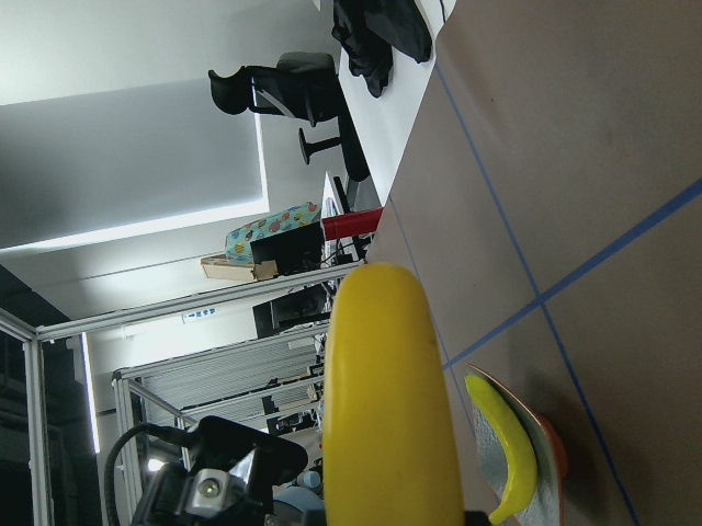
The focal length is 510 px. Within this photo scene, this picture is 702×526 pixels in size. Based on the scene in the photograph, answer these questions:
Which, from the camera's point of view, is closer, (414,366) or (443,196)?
(414,366)

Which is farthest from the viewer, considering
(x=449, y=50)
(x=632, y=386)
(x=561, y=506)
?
(x=449, y=50)

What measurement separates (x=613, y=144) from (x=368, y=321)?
40.9 centimetres

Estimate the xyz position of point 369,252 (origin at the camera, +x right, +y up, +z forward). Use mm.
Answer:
(50, 25, 1438)

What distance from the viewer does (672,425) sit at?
473 millimetres

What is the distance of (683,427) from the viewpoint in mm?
461

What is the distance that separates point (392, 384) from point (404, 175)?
0.906m

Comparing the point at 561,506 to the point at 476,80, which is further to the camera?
the point at 476,80

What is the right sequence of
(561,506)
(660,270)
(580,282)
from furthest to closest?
1. (561,506)
2. (580,282)
3. (660,270)

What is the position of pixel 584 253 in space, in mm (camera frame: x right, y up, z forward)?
(250, 8, 543)

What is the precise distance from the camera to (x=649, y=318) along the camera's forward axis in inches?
18.63

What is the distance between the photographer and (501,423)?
68.3cm

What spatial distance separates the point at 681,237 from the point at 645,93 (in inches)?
4.89

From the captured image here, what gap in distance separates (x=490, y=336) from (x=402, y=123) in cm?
65.4

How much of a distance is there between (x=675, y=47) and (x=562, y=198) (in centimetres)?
19.8

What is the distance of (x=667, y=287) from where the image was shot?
444 mm

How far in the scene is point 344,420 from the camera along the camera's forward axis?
0.145 meters

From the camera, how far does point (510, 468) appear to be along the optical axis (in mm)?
660

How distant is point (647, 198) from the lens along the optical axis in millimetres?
445

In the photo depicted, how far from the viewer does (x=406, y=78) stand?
1175 millimetres

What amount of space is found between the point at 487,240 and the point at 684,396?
0.345 meters

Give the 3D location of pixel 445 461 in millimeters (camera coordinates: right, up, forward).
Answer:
(27, -57, 143)

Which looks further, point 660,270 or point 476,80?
point 476,80
